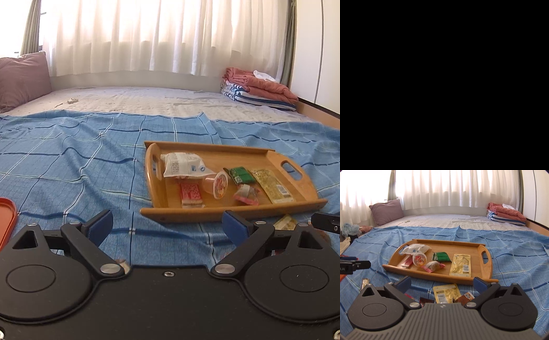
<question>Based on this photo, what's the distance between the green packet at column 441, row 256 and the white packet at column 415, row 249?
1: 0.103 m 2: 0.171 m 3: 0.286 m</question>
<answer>1</answer>
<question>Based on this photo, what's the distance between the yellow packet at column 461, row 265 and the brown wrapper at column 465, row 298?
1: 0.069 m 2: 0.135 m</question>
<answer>2</answer>
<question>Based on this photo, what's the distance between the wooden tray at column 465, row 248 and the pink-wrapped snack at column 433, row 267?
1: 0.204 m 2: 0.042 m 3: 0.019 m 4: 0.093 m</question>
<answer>1</answer>
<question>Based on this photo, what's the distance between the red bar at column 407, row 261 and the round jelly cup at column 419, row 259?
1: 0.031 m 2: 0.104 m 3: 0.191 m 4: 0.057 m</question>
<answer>4</answer>
